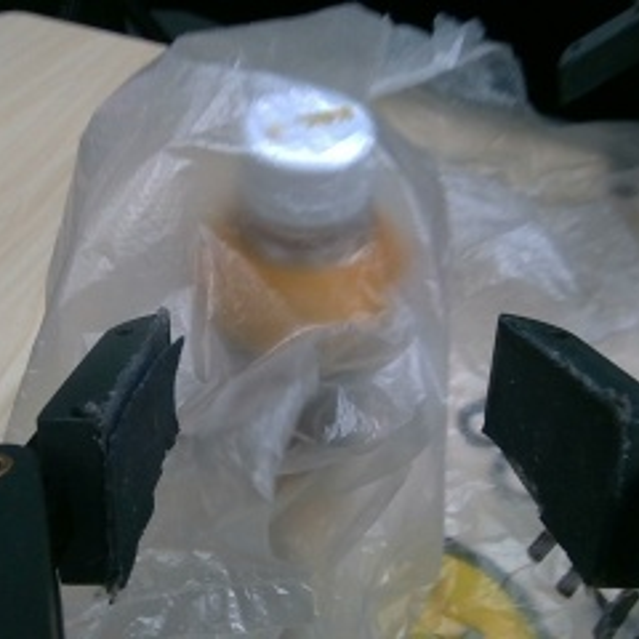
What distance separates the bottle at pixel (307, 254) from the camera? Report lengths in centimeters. 13.3
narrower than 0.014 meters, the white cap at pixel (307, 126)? No.
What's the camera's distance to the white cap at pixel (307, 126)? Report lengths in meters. 0.122
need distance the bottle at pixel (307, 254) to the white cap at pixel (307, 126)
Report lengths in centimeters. 2.8
